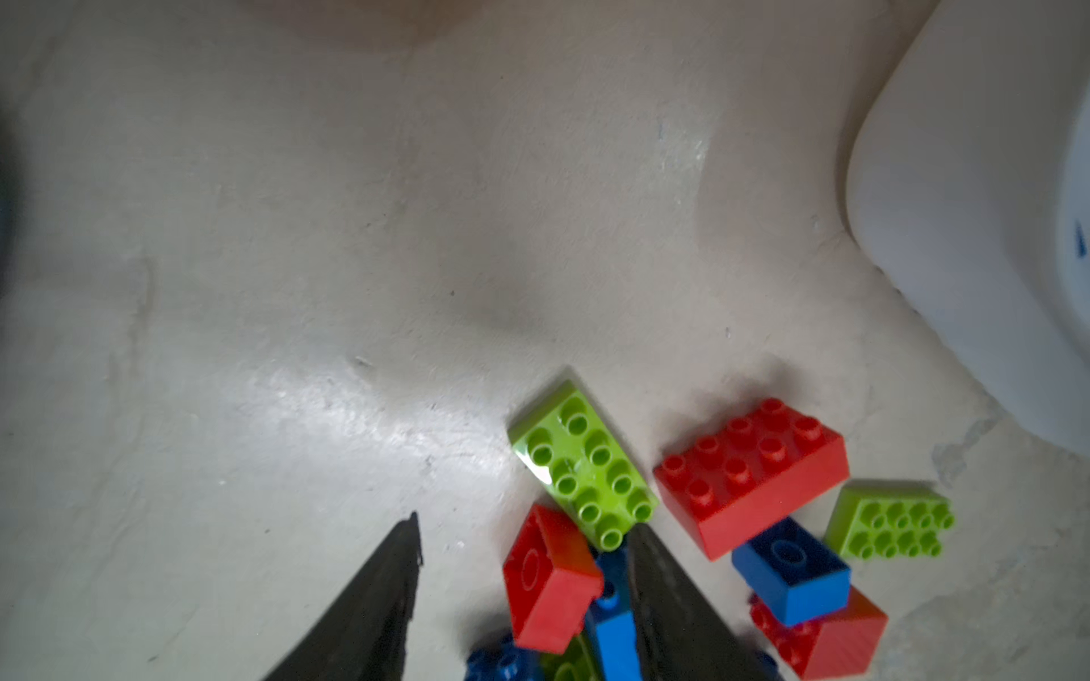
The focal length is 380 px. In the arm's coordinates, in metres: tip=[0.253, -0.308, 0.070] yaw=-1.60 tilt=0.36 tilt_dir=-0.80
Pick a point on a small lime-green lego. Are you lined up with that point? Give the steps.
Small lime-green lego: at (565, 445)
Going straight down, the gripper lands at: (492, 439)
Error right in the image ≈ 0.026 m
Error up in the image ≈ 0.000 m
Image right, in the arm's axes = (cos(yaw), sin(yaw)) = (cos(-1.60), sin(-1.60)) = (-0.029, -1.000)
Image up, in the arm's axes = (-sin(yaw), cos(yaw)) = (1.000, -0.029)
Move = error right × image right + error up × image up = 0.026 × (-0.029, -1.000) + 0.000 × (1.000, -0.029) = (-0.001, -0.026) m
Target = tip + move = (0.253, -0.308) + (-0.001, -0.026) = (0.252, -0.334) m
Length of the move = √((-0.001)² + (-0.026)²) = 0.026 m
Lined up (within 0.02 m)? 0.026 ≥ 0.02, so no
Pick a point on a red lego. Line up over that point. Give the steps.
Red lego: at (755, 471)
Going straight down, the gripper lands at: (492, 439)
Error right in the image ≈ 0.097 m
Error up in the image ≈ -0.011 m
Image right, in the arm's axes = (cos(yaw), sin(yaw)) = (cos(-1.60), sin(-1.60)) = (-0.029, -1.000)
Image up, in the arm's axes = (-sin(yaw), cos(yaw)) = (1.000, -0.029)
Move = error right × image right + error up × image up = 0.097 × (-0.029, -1.000) + (-0.011) × (1.000, -0.029) = (-0.014, -0.097) m
Target = tip + move = (0.253, -0.308) + (-0.014, -0.097) = (0.239, -0.405) m
Length of the move = √((-0.014)² + (-0.097)²) = 0.098 m
Lined up to begin with (within 0.02 m)? 0.098 ≥ 0.02, so no
